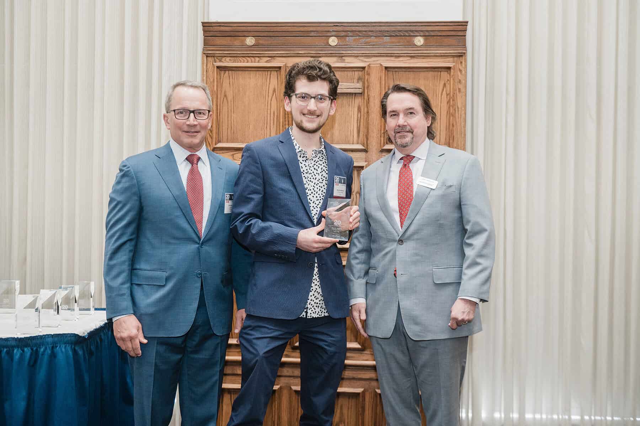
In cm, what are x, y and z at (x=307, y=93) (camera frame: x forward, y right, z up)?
(214, -6, 53)

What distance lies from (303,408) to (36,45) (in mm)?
3274

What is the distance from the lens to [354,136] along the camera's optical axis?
9.99 feet

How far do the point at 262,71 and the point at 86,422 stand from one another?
2159mm

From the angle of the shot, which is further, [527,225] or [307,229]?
[527,225]

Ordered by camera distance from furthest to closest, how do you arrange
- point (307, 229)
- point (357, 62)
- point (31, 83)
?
point (31, 83) > point (357, 62) > point (307, 229)

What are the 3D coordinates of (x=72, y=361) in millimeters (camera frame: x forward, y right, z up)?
(2104, -1085, -650)

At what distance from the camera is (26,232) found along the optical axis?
361 centimetres

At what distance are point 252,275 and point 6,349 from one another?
108 centimetres

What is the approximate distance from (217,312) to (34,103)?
8.50 feet

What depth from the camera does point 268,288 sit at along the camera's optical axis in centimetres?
208

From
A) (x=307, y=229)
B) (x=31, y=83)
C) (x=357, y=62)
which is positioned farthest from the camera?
(x=31, y=83)

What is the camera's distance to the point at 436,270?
2068 millimetres

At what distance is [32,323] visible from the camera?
2232mm

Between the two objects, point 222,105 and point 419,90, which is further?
point 222,105

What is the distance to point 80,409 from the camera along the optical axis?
2143 mm

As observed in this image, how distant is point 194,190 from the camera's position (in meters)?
2.13

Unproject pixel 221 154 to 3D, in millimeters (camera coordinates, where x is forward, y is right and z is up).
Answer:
(3074, -630, 377)

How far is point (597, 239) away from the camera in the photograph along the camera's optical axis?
340 centimetres

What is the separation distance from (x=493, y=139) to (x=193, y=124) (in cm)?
220

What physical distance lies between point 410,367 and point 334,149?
107 cm

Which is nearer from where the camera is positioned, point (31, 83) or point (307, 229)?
point (307, 229)

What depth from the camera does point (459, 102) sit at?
298cm
